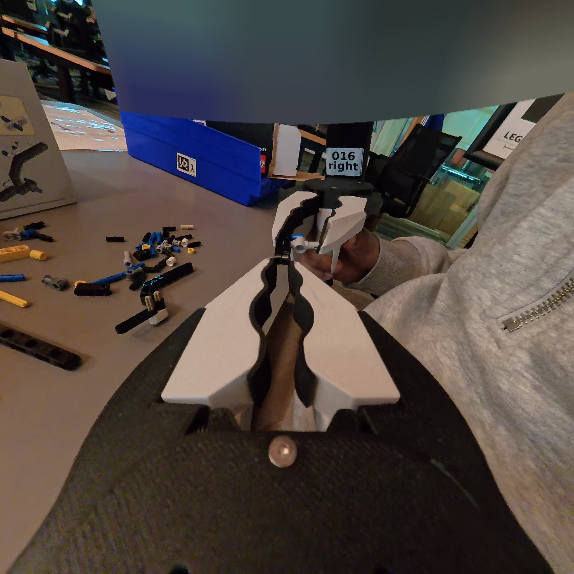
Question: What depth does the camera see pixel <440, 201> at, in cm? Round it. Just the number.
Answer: 372

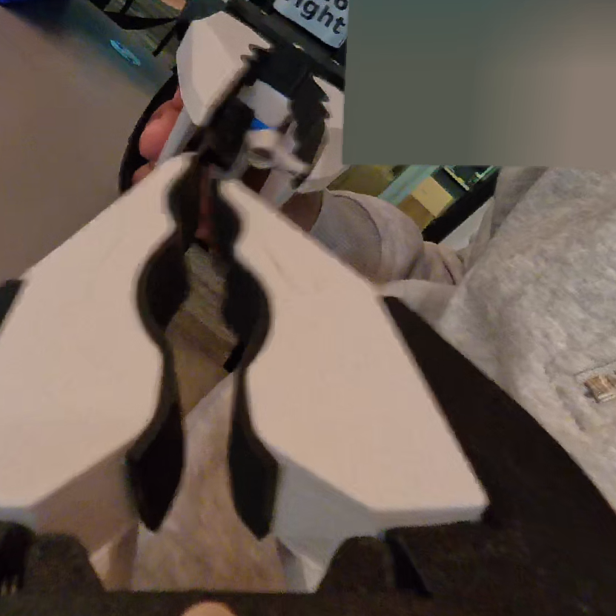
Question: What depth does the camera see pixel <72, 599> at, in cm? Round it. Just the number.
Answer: 5

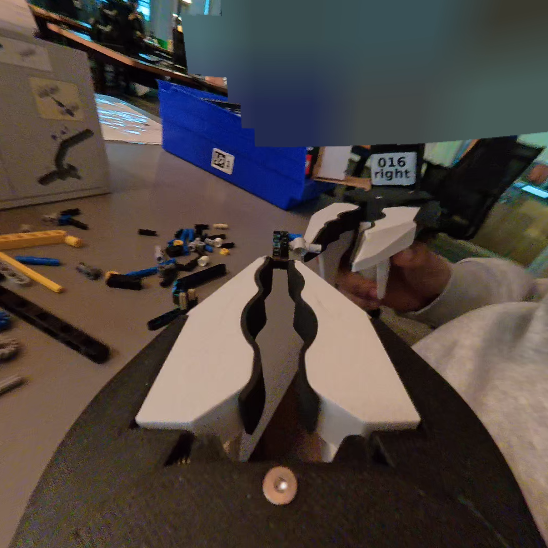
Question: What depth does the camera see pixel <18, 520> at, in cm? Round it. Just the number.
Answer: 10

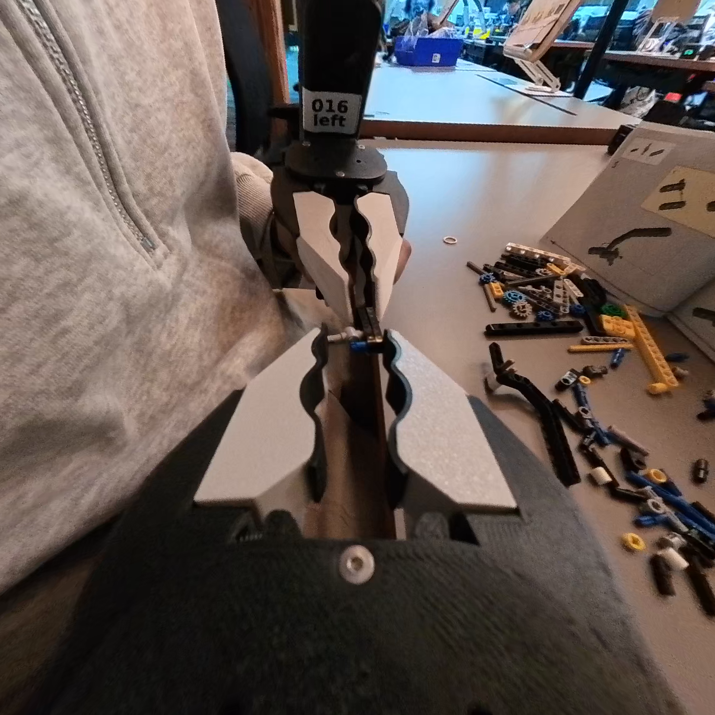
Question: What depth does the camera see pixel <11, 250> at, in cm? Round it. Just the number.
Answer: 7

